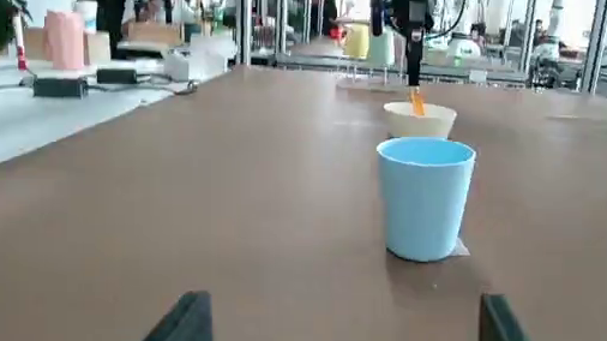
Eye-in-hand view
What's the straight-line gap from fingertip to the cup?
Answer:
~19.1 centimeters
